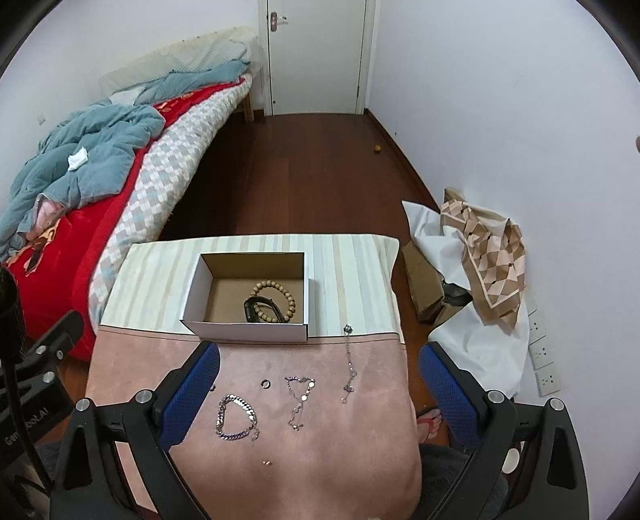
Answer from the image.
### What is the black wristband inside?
An open box

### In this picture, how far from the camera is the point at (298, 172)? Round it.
142 cm

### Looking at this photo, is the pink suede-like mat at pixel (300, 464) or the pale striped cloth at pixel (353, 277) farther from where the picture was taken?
the pale striped cloth

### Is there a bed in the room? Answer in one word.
Yes

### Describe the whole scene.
A table covered with a pale striped cloth and a pink mat holds an open box with a beaded bracelet and a black wristband, with several silvery jewelry pieces lying on the mat. Behind it is a bedroom with a dark reddish-brown floor, a white door and an unmade bed with red and blue bedding. Black gripper parts with blue pads reach in from the bottom left and right.

